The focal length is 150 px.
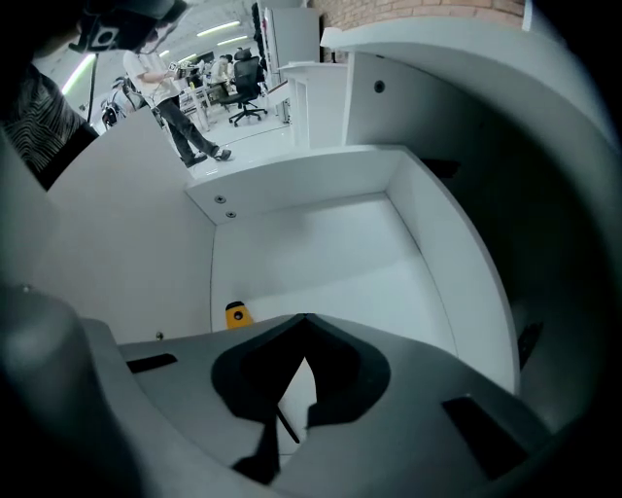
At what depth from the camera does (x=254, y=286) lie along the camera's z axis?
0.180 metres

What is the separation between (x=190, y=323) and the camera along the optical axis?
0.131m

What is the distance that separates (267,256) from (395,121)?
0.824 feet

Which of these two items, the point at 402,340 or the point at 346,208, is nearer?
the point at 402,340

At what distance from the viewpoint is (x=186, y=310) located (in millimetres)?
131

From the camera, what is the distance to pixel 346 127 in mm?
153

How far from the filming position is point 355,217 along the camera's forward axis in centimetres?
21.2

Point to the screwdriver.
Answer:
[237,314]

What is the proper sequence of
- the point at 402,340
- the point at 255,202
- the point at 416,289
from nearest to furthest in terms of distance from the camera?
the point at 402,340 < the point at 416,289 < the point at 255,202

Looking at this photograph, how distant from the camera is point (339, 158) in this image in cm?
16.5

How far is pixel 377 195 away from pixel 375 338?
0.729 ft

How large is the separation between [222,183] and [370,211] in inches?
8.51

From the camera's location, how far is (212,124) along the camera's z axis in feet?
7.366

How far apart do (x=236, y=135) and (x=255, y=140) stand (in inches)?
19.48

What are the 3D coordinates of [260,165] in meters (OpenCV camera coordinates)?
(-0.055, -0.092, 0.157)

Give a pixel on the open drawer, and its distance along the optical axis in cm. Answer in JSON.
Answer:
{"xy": [330, 243], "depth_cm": 19.8}

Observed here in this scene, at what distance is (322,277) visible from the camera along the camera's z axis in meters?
0.179

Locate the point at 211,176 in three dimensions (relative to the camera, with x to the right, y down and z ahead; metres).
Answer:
(-0.124, -0.086, 0.158)

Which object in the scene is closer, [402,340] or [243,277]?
[402,340]
